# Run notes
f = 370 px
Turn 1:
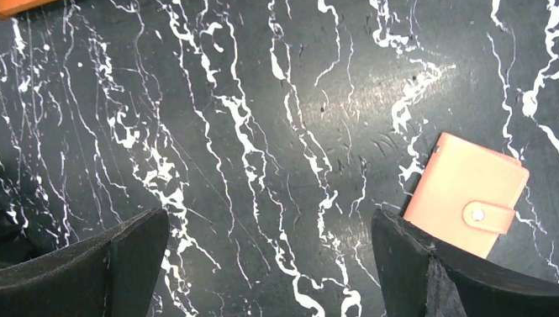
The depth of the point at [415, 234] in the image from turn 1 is 4.2 inches.
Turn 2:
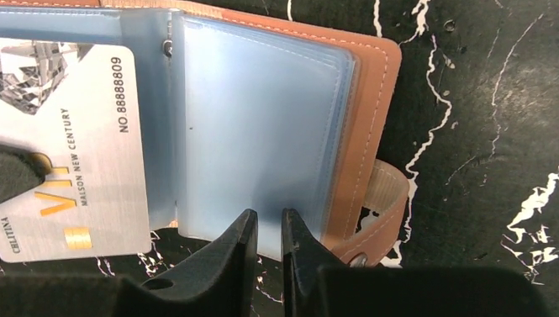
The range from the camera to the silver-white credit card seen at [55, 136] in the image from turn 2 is 4.6 inches.
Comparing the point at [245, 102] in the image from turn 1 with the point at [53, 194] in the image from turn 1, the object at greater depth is the point at [53, 194] in the image from turn 1.
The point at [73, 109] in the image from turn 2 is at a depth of 4.5 inches.
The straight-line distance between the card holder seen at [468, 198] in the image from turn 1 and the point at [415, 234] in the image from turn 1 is 9.2 inches.
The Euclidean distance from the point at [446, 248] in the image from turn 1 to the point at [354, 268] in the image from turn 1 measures 10.6 inches.
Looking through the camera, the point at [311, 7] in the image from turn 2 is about 4.5 inches away.
